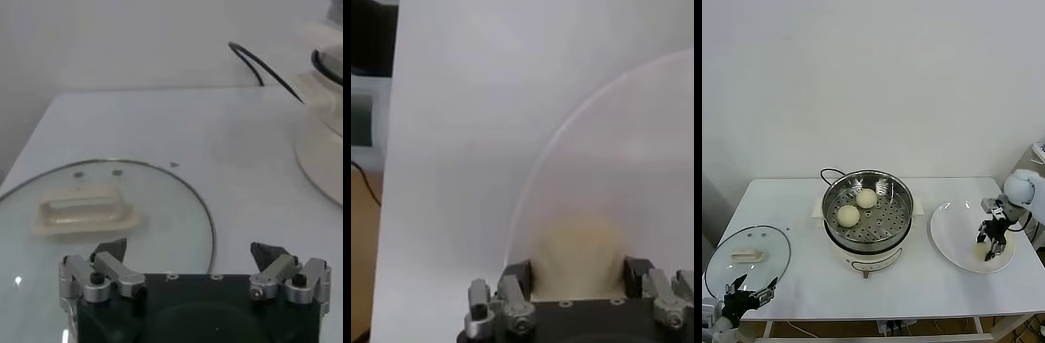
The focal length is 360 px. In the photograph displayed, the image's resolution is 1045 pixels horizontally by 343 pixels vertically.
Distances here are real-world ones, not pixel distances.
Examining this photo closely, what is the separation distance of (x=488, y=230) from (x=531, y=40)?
15.0 centimetres

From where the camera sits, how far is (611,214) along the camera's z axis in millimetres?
246

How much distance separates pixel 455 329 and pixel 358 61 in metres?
0.73

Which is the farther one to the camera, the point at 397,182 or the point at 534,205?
the point at 397,182

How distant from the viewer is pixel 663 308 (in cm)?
14.1

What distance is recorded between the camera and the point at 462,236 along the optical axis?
0.27 metres

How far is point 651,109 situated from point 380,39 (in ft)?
2.51

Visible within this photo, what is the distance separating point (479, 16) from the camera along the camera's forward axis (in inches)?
11.42

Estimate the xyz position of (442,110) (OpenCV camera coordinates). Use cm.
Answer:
(-6.2, -4.7, 28.6)

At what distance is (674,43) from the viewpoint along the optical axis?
259 millimetres

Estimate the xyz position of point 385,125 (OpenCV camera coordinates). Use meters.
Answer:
(-0.310, -0.105, 0.854)

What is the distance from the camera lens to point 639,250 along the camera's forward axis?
0.24 meters

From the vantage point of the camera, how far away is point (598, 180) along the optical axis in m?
0.25

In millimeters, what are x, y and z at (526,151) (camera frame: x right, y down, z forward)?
(4, -15, 270)

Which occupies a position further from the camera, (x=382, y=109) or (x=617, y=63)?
(x=382, y=109)

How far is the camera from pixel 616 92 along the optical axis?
0.803ft

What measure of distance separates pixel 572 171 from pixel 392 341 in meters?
0.19

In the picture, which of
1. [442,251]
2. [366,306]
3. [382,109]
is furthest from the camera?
[366,306]

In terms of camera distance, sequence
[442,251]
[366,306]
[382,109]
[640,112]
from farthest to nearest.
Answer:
[366,306] > [382,109] > [442,251] > [640,112]

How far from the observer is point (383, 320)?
0.902ft

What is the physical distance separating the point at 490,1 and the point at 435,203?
0.17 m

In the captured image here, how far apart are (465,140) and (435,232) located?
0.07 metres

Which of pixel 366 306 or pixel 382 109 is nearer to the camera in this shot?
pixel 382 109
